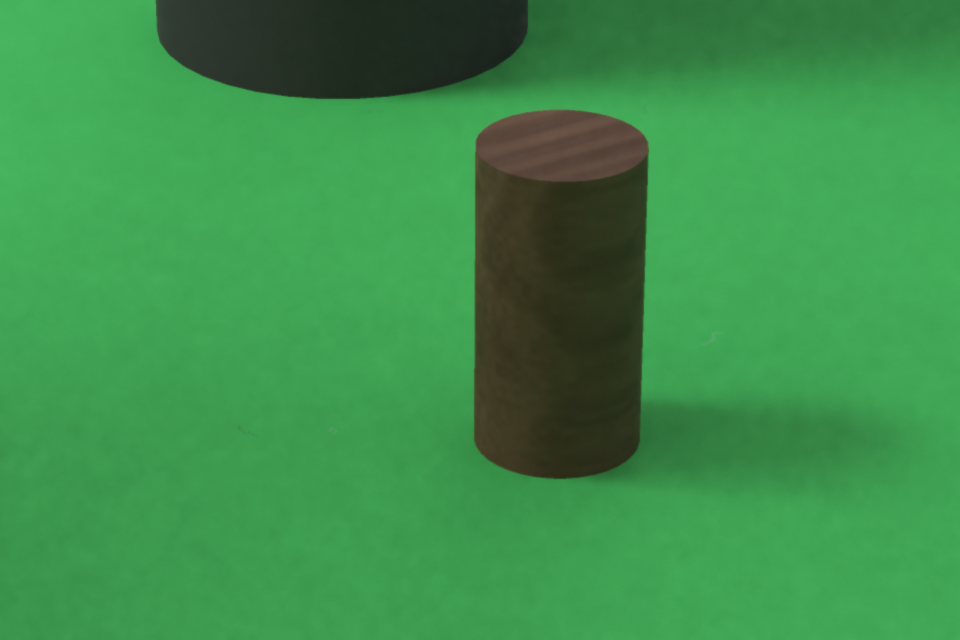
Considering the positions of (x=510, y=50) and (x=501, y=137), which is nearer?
(x=501, y=137)

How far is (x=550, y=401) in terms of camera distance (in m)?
0.605

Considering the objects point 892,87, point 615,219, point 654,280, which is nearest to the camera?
point 615,219

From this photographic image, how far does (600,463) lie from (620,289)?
3.5 centimetres

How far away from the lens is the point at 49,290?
26.71 inches

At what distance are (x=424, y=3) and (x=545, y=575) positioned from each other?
0.210m

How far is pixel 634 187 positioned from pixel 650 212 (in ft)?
0.391

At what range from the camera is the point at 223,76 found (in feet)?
2.526

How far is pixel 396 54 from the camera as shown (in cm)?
76.1

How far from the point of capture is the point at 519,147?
1.961ft

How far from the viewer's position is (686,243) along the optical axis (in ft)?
2.292

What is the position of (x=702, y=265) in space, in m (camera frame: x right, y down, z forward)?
(0.045, -0.011, 0.690)

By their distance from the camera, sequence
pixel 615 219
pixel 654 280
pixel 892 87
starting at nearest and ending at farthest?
pixel 615 219
pixel 654 280
pixel 892 87

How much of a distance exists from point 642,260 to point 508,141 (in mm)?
32

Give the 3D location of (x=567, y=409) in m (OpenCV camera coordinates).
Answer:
(0.016, 0.016, 0.606)

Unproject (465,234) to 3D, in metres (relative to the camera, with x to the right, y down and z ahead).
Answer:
(-0.003, -0.018, 0.702)

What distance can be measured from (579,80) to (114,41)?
0.363ft

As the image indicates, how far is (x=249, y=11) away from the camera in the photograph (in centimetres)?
75.8

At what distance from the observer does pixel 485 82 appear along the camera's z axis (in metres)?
0.772

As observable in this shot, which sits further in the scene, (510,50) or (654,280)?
(510,50)

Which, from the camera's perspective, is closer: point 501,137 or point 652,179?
point 501,137

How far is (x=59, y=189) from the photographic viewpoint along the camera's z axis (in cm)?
72.0

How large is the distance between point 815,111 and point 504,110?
0.070m
